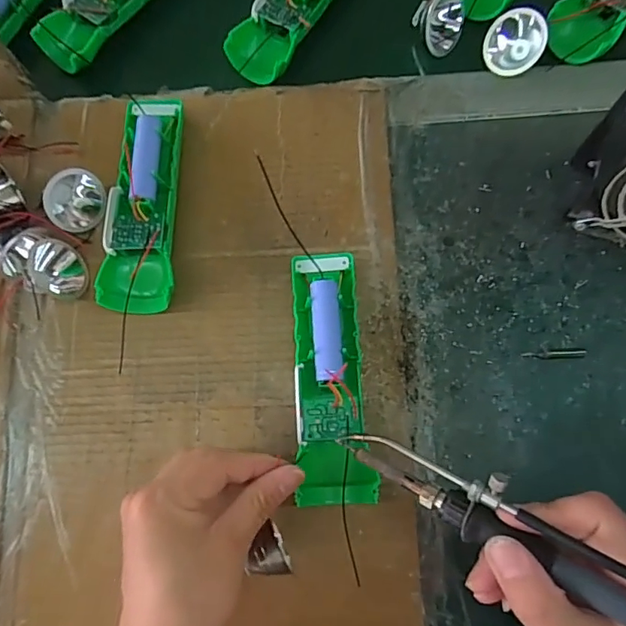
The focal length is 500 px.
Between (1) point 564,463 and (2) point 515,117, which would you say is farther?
(2) point 515,117

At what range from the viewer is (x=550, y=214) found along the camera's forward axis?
1.142 ft

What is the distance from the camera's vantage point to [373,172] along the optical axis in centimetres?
35.8

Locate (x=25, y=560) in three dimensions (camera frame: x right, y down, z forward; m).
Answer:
(-0.181, 0.156, 0.303)

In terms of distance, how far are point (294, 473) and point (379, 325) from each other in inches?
4.68

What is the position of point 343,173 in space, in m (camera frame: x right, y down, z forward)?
(0.021, -0.099, 0.358)

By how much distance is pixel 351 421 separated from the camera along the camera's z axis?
0.30m

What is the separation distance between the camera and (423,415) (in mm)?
328

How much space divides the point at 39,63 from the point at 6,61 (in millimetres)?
71

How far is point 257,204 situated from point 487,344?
187 millimetres

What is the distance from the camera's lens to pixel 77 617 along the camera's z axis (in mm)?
298

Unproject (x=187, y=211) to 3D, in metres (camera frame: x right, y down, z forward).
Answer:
(-0.091, -0.073, 0.362)

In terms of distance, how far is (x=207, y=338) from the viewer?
1.118 feet

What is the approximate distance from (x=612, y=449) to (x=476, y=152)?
0.719 ft

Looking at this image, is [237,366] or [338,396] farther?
[237,366]

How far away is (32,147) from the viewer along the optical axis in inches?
14.52

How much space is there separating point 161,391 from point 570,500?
0.809 ft

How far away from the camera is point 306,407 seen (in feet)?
1.00

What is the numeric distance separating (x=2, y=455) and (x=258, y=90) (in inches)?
12.19

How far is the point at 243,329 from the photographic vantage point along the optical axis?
0.34 metres
